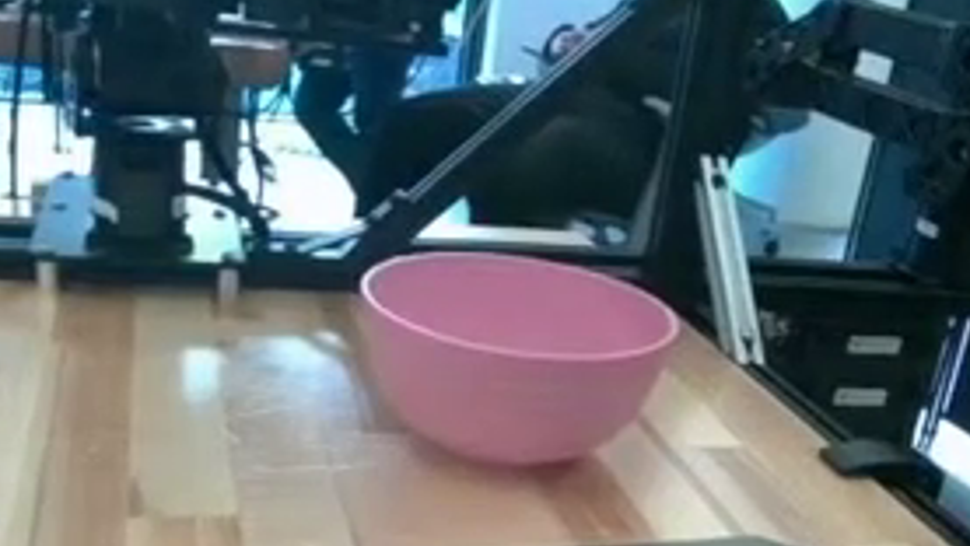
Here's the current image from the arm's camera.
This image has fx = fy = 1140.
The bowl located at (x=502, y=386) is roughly 13.4 centimetres across.
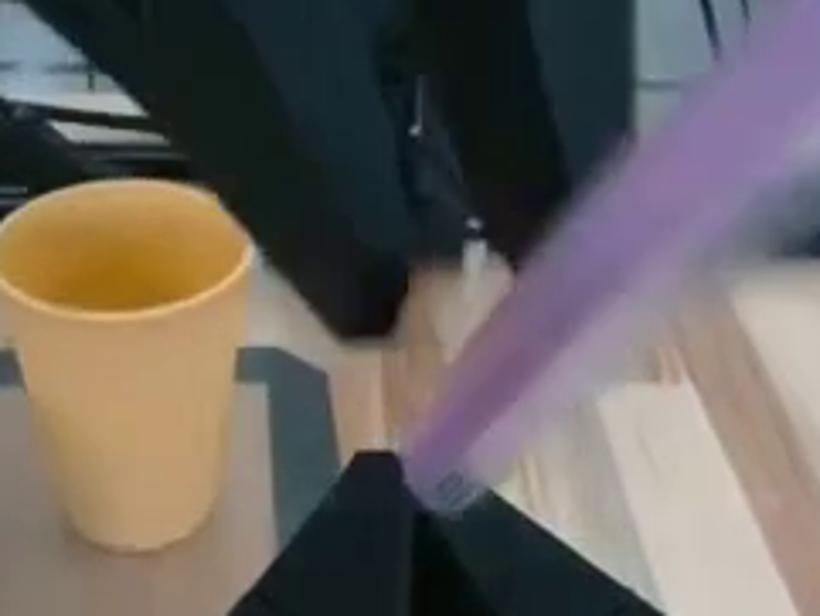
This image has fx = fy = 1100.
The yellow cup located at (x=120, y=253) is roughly 6.6 centimetres across.
